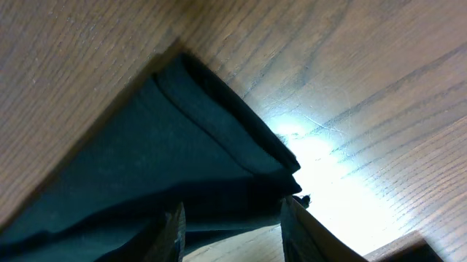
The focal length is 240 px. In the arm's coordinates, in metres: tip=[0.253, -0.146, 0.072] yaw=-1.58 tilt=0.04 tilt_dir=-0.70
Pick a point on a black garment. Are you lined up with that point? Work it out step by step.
Black garment: pixel (185, 149)
Spot straight below the gripper: (229, 135)
Error right in the image ≈ -0.032 m
Error up in the image ≈ -0.011 m
Image right, in the arm's axes = (cos(yaw), sin(yaw)) = (cos(-1.58), sin(-1.58)) = (-0.009, -1.000)
Image up, in the arm's axes = (-sin(yaw), cos(yaw)) = (1.000, -0.009)
Move = error right · image right + error up · image up = -0.032 · (-0.009, -1.000) + (-0.011) · (1.000, -0.009) = (-0.011, 0.032) m
Target = tip + move = (0.253, -0.146) + (-0.011, 0.032) = (0.242, -0.114) m
Distance to move = √((-0.011)² + 0.032²) = 0.034 m
Lined up (within 0.02 m)? 0.034 ≥ 0.02, so no
